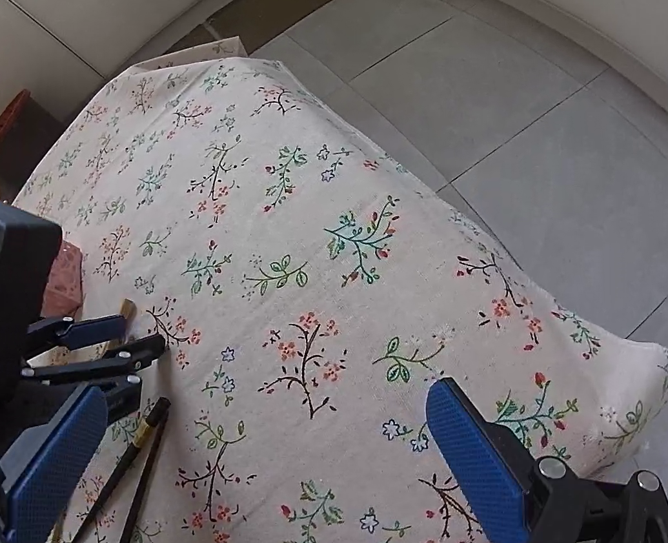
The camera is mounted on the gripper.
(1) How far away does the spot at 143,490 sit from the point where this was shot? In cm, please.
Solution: Approx. 21.2 cm.
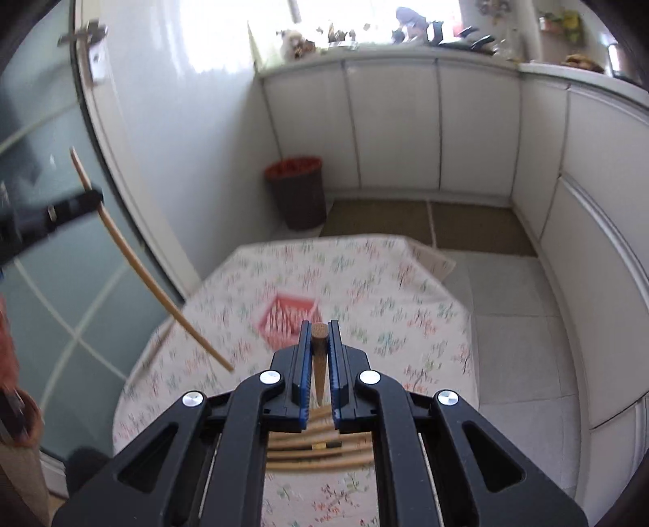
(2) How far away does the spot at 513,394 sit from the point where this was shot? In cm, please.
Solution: Approx. 45.7 cm.
